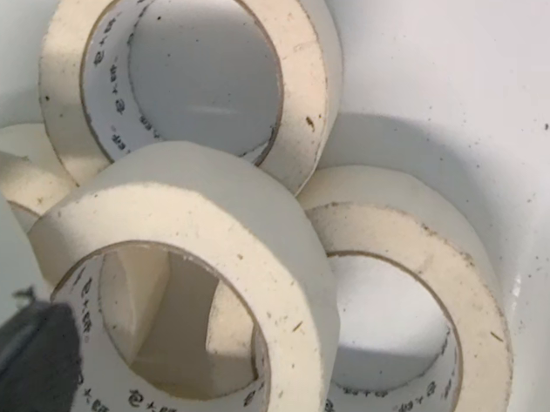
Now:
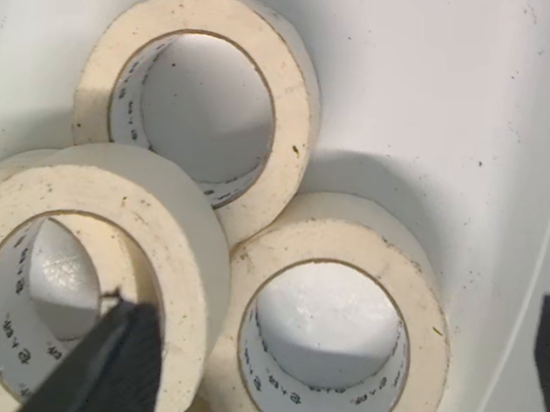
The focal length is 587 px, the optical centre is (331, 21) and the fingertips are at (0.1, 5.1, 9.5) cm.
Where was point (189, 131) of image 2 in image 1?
[187, 98]
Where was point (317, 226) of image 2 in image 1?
[340, 213]
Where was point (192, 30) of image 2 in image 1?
out of view
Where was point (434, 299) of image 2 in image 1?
[491, 297]
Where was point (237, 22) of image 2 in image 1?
out of view
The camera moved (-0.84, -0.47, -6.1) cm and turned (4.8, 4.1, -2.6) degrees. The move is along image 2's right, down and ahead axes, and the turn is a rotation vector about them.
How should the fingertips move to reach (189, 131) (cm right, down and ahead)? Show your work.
Match in image 1: (187, 98)
Lens distortion: small
Corrected for the turn = (187, 98) rotated by (-4.8, -4.1, 2.6) degrees = (135, 143)
Parallax in x = 135 - 189 = -54 px
Pixels from centre = 135 - 331 = -196 px
Depth = (focal length * move right - pixels from centre * move ahead) / parallax = (587 * (-0.84) - (-196) * (-6.1)) / (-54) = (-493.08 - 1195.6) / (-54) = -1688.68 / (-54) = 31.3 cm
Right of the camera: about -7.6 cm
Down from the camera: about 5.5 cm
From the fingertips = (right, down, depth) - fingertips = (-7.6, 5.5, 31.3) - (0.1, 5.1, 9.5) = (-7.7, 0.4, 21.8) cm
Would the fingertips close on that exact spot? no
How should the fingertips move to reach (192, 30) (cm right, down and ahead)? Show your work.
Match in image 1: out of view, so can't triangulate
Estimated depth: about 27.4 cm
Right of the camera = (x - centre x) * depth / focal length = (192 - 331) * 27.4 / 587 = -6.5 cm
Down from the camera = (y - centre y) * depth / focal length = (30 - 21) * 27.4 / 587 = 0.4 cm
From the fingertips = (right, down, depth) - fingertips = (-6.5, 0.4, 27.4) - (0.1, 5.1, 9.5) = (-6.6, -4.7, 17.9) cm
Would the fingertips close on that exact spot? no
